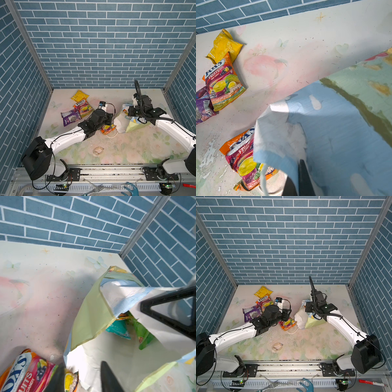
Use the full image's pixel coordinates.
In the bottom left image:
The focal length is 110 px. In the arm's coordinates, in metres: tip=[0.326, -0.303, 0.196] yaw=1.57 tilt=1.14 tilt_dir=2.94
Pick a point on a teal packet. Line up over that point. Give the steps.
Teal packet: pixel (117, 329)
Where the gripper would land: (45, 381)
Gap right in the image ≈ 0.162 m
Gap up in the image ≈ 0.106 m
Image right, in the arm's axes = (cos(yaw), sin(yaw)) = (cos(1.57), sin(1.57)) = (0.001, 1.000)
Image up, in the arm's axes = (-sin(yaw), cos(yaw)) = (-1.000, 0.001)
Move = gap right × image right + gap up × image up = 0.162 × (0.001, 1.000) + 0.106 × (-1.000, 0.001) = (-0.106, 0.162) m
Goal = tip + move = (0.326, -0.303) + (-0.106, 0.162) = (0.220, -0.141) m
Distance to move = √((-0.106)² + 0.162²) = 0.194 m
Lined up already (within 0.02 m)? 0.194 ≥ 0.02, so no
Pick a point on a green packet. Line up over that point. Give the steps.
Green packet: pixel (144, 337)
Where the gripper would land: (45, 381)
Gap right in the image ≈ 0.211 m
Gap up in the image ≈ 0.082 m
Image right, in the arm's axes = (cos(yaw), sin(yaw)) = (cos(1.57), sin(1.57)) = (0.001, 1.000)
Image up, in the arm's axes = (-sin(yaw), cos(yaw)) = (-1.000, 0.001)
Move = gap right × image right + gap up × image up = 0.211 × (0.001, 1.000) + 0.082 × (-1.000, 0.001) = (-0.082, 0.211) m
Goal = tip + move = (0.326, -0.303) + (-0.082, 0.211) = (0.244, -0.092) m
Distance to move = √((-0.082)² + 0.211²) = 0.226 m
Lined up already (within 0.02 m)? 0.226 ≥ 0.02, so no
